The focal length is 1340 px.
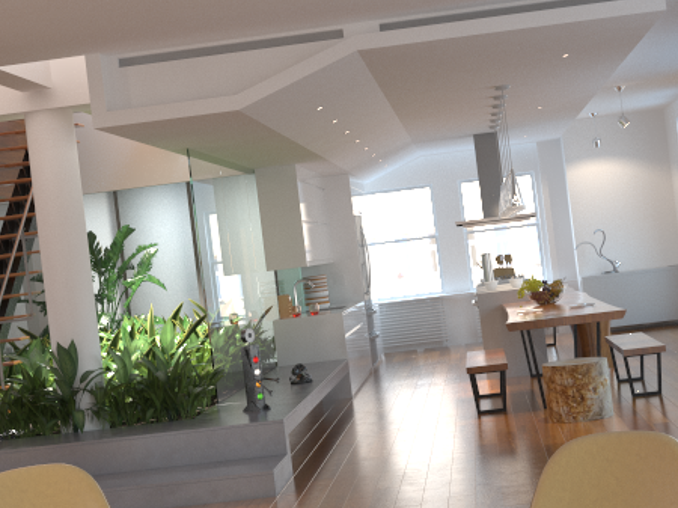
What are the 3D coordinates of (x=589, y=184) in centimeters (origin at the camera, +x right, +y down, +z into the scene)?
(320, -88, 1693)

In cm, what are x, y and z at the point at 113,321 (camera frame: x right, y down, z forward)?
(-209, 63, 1247)

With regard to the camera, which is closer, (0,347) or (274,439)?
(274,439)

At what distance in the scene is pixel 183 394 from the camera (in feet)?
29.2

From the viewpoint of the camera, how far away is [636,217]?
16.9 metres

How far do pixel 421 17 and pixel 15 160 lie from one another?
6.35 metres

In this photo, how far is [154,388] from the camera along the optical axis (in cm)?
910

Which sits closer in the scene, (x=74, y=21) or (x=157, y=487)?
(x=74, y=21)

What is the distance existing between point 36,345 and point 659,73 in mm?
6450

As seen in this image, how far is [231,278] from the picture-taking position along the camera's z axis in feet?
35.9

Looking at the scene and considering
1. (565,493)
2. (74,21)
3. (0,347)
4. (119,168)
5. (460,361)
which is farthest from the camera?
(460,361)

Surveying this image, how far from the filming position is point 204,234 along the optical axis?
33.0ft

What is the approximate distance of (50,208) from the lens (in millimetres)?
9162

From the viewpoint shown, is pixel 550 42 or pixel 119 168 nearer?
pixel 550 42

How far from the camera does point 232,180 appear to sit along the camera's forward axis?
11563mm

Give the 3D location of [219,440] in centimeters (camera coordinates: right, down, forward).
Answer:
(-75, 117, 842)

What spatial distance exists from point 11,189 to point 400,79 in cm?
504

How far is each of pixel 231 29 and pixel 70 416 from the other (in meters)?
3.08

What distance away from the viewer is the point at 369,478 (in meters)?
8.00

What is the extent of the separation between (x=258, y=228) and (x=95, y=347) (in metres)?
3.62

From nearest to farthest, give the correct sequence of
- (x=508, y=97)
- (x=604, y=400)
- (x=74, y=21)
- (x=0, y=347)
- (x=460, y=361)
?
(x=74, y=21)
(x=604, y=400)
(x=0, y=347)
(x=508, y=97)
(x=460, y=361)

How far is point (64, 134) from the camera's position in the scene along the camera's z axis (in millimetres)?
9204

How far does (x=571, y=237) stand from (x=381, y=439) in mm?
8394
